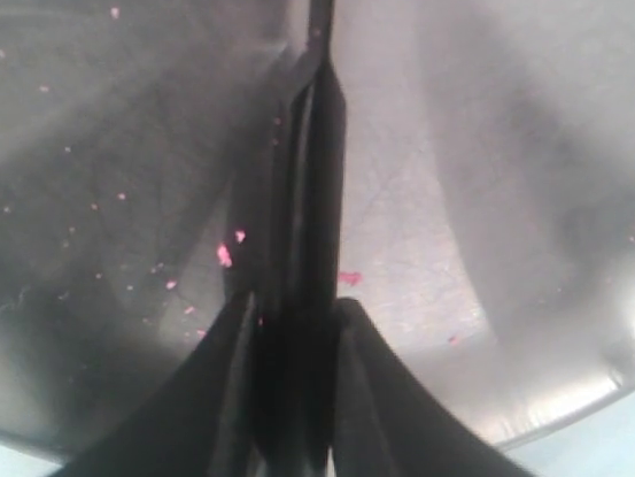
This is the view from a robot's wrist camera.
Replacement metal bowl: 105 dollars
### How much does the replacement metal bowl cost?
105 dollars

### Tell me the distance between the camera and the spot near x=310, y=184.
10.9 cm.

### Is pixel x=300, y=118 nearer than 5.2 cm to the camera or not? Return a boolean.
False

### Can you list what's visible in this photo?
There is a shiny grey metal surface with a curved rim, a long black object, small pink bits and dark gripper fingers.

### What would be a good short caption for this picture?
Black utensil over a pink-speckled metal surface

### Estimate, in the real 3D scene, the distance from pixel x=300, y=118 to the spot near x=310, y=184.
1.3 cm.

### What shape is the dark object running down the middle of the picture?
It is long and narrow, like a straight bar.

